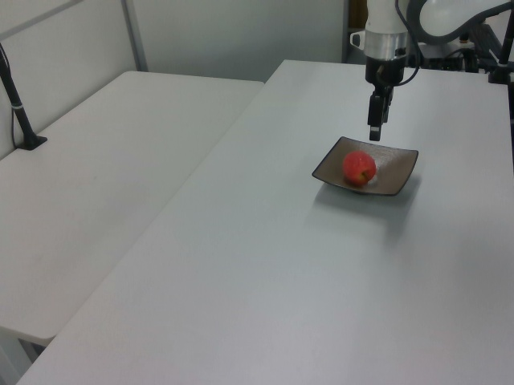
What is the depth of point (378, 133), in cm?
100.7
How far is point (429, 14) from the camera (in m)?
0.784
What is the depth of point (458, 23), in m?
0.783
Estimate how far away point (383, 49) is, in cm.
91.9
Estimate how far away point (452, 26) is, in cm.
78.5
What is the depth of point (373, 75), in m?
0.962
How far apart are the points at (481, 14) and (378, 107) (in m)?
0.246
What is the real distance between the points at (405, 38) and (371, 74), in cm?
9.0
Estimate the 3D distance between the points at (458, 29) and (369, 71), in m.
0.205
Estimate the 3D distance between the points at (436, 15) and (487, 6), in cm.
7.7
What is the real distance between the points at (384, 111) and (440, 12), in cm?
24.6
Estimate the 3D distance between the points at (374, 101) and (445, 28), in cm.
20.1
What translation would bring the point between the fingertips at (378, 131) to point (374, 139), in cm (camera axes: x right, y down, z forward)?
-2.0, 2.4, -4.5
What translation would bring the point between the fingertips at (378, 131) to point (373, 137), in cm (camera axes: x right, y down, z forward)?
-2.2, 1.9, -4.8
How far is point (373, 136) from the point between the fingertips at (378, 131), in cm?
5.6
